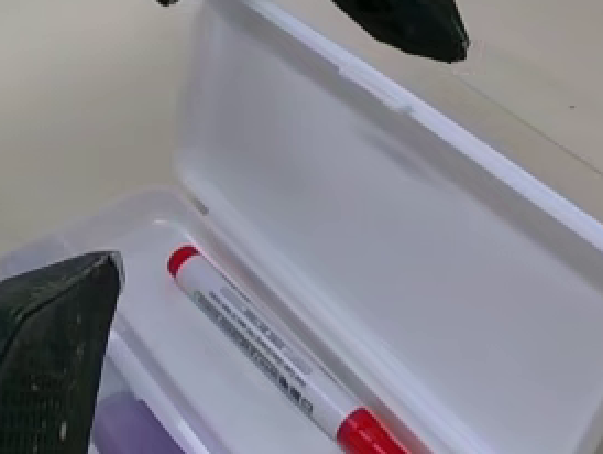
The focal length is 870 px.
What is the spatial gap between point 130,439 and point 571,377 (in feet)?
0.439

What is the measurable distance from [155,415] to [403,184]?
0.377 feet

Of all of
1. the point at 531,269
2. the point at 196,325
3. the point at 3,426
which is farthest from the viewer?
the point at 196,325

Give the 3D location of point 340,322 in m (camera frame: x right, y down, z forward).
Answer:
(0.014, 0.033, 0.301)

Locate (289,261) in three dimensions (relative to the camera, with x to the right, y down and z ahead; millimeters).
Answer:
(-4, 12, 316)

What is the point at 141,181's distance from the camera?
0.382 m

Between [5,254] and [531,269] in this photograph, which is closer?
[531,269]

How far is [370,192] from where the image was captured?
0.894 ft

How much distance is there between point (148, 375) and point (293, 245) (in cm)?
6.7

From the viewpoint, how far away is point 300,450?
0.925 ft

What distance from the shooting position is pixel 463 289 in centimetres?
25.5

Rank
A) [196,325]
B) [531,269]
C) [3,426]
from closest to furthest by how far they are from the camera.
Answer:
[3,426]
[531,269]
[196,325]

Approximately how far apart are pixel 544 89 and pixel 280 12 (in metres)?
0.197

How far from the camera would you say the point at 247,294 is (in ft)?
1.049

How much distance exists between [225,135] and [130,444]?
11.6 cm

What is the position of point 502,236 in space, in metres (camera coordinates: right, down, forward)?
(0.056, 0.003, 0.238)

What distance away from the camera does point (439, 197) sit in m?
0.250

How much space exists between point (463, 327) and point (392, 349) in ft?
0.117

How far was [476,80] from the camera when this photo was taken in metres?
0.436

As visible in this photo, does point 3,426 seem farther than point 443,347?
No

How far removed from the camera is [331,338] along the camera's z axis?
0.981ft

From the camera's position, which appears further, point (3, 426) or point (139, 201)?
point (139, 201)

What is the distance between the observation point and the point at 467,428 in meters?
0.271
